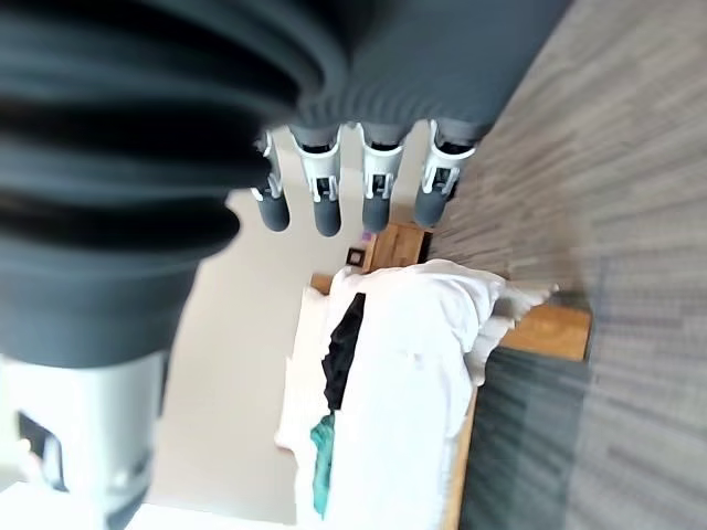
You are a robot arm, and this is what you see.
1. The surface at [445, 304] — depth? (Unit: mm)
791 millimetres.
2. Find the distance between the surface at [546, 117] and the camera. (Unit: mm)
1214 millimetres.
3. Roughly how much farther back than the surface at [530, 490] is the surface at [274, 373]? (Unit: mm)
1232 millimetres.
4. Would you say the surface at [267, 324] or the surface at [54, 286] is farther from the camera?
The surface at [267, 324].
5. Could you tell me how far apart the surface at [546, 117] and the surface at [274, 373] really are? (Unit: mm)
1880 millimetres.
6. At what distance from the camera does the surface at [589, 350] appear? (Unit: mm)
865 millimetres.
